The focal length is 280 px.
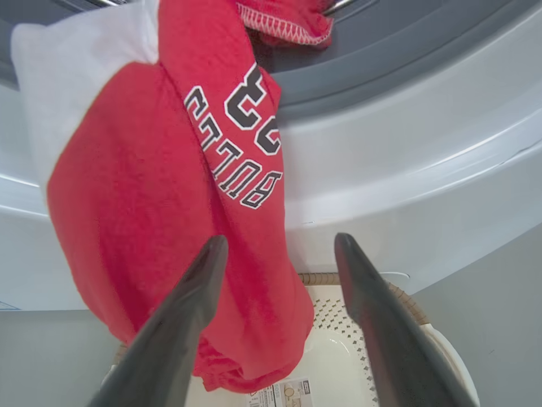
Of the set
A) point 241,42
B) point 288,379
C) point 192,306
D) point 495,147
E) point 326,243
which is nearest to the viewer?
point 192,306

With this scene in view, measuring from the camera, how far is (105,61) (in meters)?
0.121

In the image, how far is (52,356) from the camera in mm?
331

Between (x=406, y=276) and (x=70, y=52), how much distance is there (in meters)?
0.364

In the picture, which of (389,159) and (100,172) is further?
(389,159)

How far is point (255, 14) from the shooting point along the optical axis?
12.4cm

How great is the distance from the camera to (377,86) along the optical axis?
138 mm

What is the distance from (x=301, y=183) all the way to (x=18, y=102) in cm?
16.0

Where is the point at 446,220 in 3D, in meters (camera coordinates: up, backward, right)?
(-0.014, -0.218, 0.144)

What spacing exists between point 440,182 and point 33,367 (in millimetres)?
478

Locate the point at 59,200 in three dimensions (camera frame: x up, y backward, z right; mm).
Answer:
(1, -135, -103)

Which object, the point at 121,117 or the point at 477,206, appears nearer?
the point at 121,117

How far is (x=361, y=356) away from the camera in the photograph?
0.358 m

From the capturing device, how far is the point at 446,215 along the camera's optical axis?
209mm

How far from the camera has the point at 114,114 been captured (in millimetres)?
124

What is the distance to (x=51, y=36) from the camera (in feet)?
0.378

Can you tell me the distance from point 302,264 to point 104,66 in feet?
0.715

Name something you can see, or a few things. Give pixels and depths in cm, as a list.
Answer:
- clothes (144, 186): 13.9 cm
